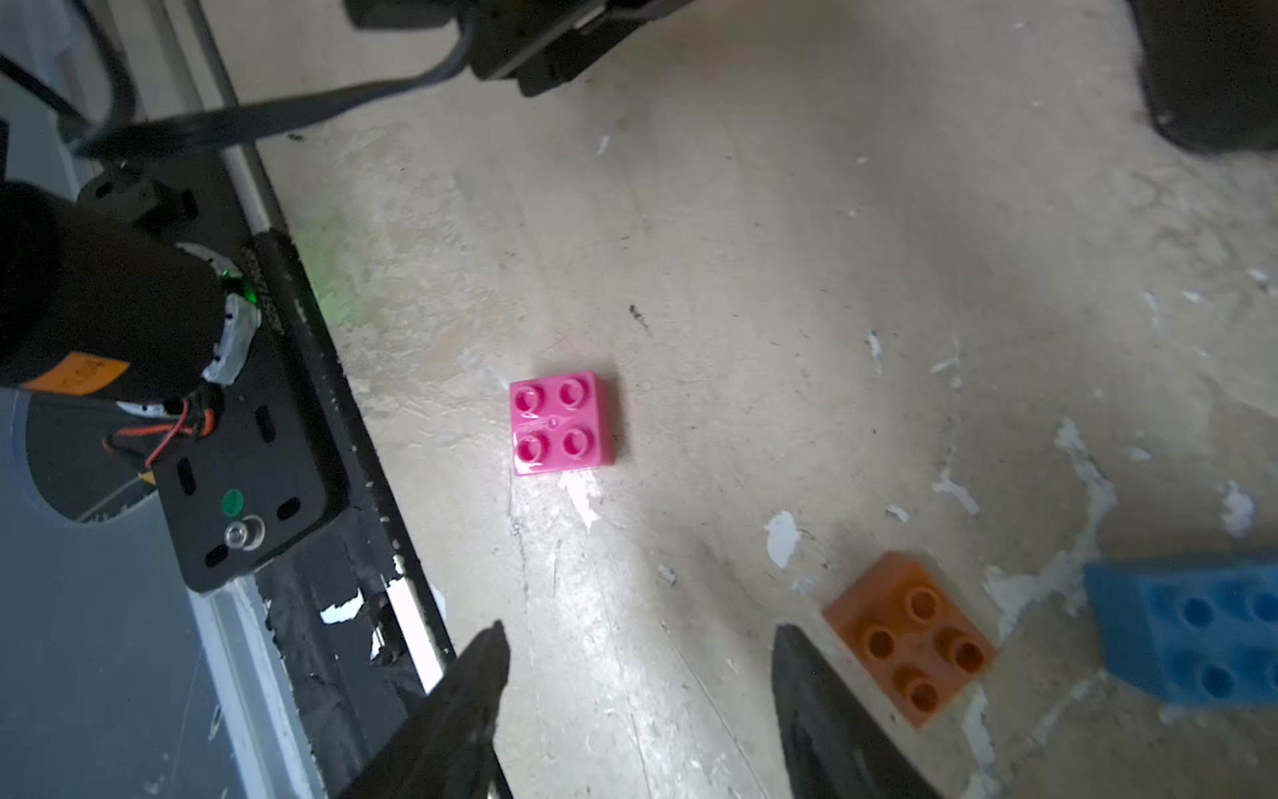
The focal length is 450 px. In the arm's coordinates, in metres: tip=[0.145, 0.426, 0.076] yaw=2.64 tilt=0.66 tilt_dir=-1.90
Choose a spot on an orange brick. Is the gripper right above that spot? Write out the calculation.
Orange brick: pixel (916, 642)
Where the gripper would land: (663, 586)
Error right in the image ≈ 0.076 m
Error up in the image ≈ -0.009 m
Image right, in the arm's axes = (cos(yaw), sin(yaw)) = (cos(2.64), sin(2.64)) = (-0.877, 0.481)
Image up, in the arm's axes = (-sin(yaw), cos(yaw)) = (-0.481, -0.877)
Move = error right × image right + error up × image up = 0.076 × (-0.877, 0.481) + (-0.009) × (-0.481, -0.877) = (-0.062, 0.044) m
Target = tip + move = (0.145, 0.426) + (-0.062, 0.044) = (0.083, 0.470) m
Length of the move = √((-0.062)² + 0.044²) = 0.076 m
Lined up (within 0.02 m)? 0.076 ≥ 0.02, so no
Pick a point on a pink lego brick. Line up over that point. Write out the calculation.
Pink lego brick: pixel (561, 439)
Where the gripper would land: (663, 586)
Error right in the image ≈ -0.033 m
Error up in the image ≈ 0.047 m
Image right, in the arm's axes = (cos(yaw), sin(yaw)) = (cos(2.64), sin(2.64)) = (-0.877, 0.481)
Image up, in the arm's axes = (-sin(yaw), cos(yaw)) = (-0.481, -0.877)
Move = error right × image right + error up × image up = -0.033 × (-0.877, 0.481) + 0.047 × (-0.481, -0.877) = (0.006, -0.057) m
Target = tip + move = (0.145, 0.426) + (0.006, -0.057) = (0.151, 0.369) m
Length of the move = √(0.006² + (-0.057)²) = 0.057 m
Lined up before moving (within 0.02 m)? 0.057 ≥ 0.02, so no
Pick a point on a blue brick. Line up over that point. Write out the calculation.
Blue brick: pixel (1165, 592)
Where the gripper would land: (663, 586)
Error right in the image ≈ 0.142 m
Error up in the image ≈ 0.006 m
Image right, in the arm's axes = (cos(yaw), sin(yaw)) = (cos(2.64), sin(2.64)) = (-0.877, 0.481)
Image up, in the arm's axes = (-sin(yaw), cos(yaw)) = (-0.481, -0.877)
Move = error right × image right + error up × image up = 0.142 × (-0.877, 0.481) + 0.006 × (-0.481, -0.877) = (-0.127, 0.063) m
Target = tip + move = (0.145, 0.426) + (-0.127, 0.063) = (0.018, 0.489) m
Length of the move = √((-0.127)² + 0.063²) = 0.142 m
Lined up before moving (within 0.02 m)? 0.142 ≥ 0.02, so no
